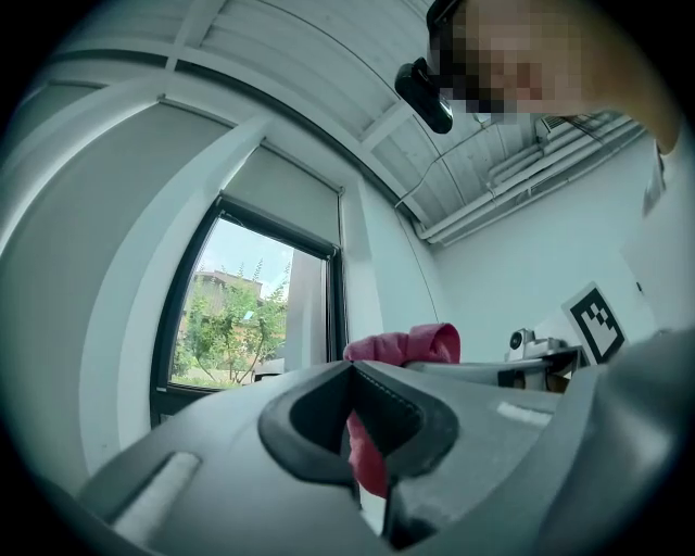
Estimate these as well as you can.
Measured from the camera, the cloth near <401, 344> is 4.8 inches away.
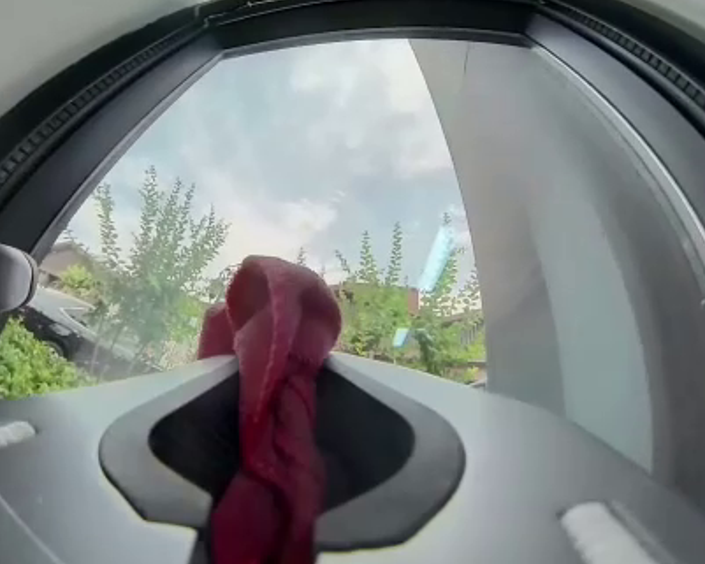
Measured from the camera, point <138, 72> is 8.8 inches away.
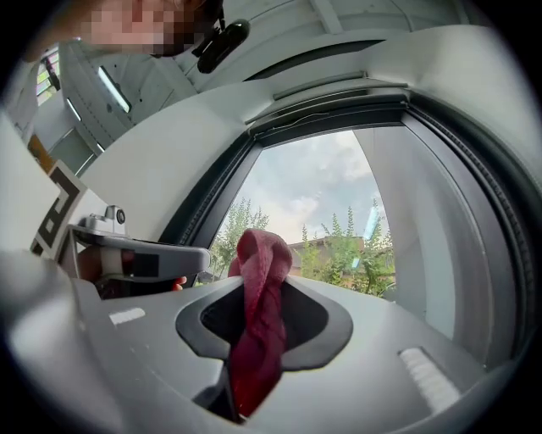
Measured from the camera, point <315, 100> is 15.4 inches away.
